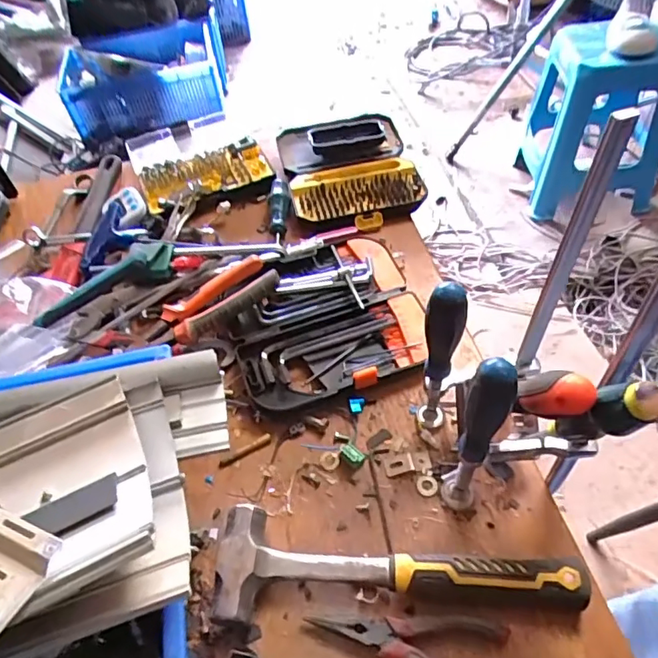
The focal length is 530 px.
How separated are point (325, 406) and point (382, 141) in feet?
1.375

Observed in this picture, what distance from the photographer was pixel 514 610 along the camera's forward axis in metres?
0.415

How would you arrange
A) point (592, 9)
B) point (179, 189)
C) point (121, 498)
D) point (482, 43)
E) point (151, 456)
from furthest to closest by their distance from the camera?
point (482, 43), point (592, 9), point (179, 189), point (151, 456), point (121, 498)

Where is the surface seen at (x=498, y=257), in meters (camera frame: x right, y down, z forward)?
(0.479, -0.200, 1.491)

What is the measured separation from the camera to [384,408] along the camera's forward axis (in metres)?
0.545

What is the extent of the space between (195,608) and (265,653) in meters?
0.072

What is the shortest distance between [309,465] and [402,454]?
0.090 metres

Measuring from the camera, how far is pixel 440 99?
1898 millimetres

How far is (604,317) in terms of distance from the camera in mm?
1344

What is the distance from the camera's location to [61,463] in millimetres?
380

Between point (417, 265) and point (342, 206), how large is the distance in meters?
0.134

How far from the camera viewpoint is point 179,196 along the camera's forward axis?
725 mm

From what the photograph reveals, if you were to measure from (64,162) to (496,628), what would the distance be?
206.3 centimetres

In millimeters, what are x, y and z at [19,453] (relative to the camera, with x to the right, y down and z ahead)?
(-226, 91, 386)

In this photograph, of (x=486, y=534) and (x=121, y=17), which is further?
(x=121, y=17)

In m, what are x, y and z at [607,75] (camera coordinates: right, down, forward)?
(0.659, -0.601, 1.251)

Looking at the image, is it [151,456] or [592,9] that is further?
[592,9]

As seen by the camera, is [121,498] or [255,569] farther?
[255,569]

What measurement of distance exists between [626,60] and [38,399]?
139.8 centimetres

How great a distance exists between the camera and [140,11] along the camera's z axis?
6.475ft

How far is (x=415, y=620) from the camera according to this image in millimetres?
417

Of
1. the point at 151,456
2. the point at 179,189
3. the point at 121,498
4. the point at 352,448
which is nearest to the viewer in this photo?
the point at 121,498

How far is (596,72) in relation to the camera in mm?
1245
